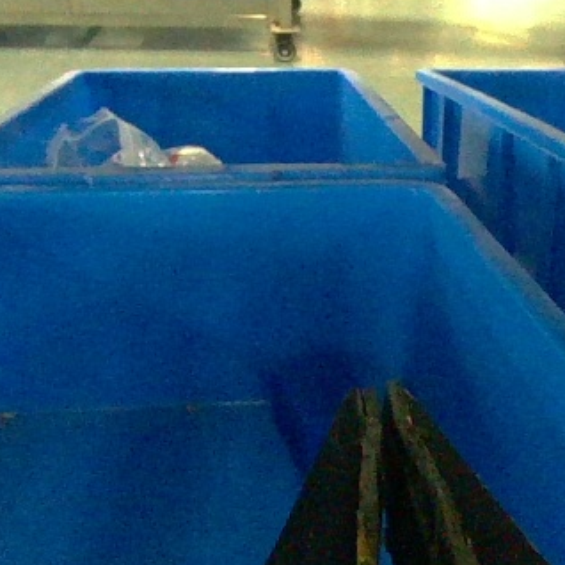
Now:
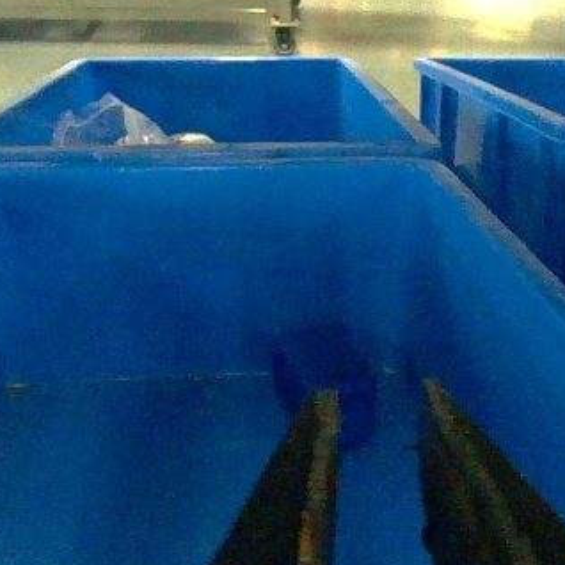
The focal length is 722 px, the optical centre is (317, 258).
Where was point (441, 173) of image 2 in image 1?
[445, 197]
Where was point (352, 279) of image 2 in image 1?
[353, 306]
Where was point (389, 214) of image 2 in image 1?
[392, 239]
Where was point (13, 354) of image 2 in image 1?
[1, 383]
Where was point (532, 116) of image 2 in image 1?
[538, 135]
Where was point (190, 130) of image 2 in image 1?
[188, 143]
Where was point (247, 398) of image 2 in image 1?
[244, 430]
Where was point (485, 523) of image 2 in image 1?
on the gripper
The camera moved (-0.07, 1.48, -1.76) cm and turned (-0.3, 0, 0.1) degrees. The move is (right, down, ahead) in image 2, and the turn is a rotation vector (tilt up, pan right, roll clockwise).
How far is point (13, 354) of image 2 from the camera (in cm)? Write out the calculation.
In image 1: (1, 383)
Lens distortion: small
Corrected for the turn = (1, 383) rotated by (0.3, 0, -0.1) degrees = (1, 380)
Disparity in y = 380 - 354 = 26 px
Pixels from centre = 380 - 258 = 122 px
Depth = (focal length * move down - pixels from centre * move ahead) / disparity = (722 * 1.48 - 122 * (-1.76)) / 26 = (1068.56 - (-214.72)) / 26 = 1283.28 / 26 = 49.4 cm
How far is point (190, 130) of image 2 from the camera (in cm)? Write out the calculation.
In image 1: (188, 143)
Lens distortion: small
Corrected for the turn = (188, 143) rotated by (0.3, 0, -0.1) degrees = (188, 139)
Disparity in y = 139 - 130 = 9 px, too small to triangulate
Depth by eye ≈ 92.7 cm
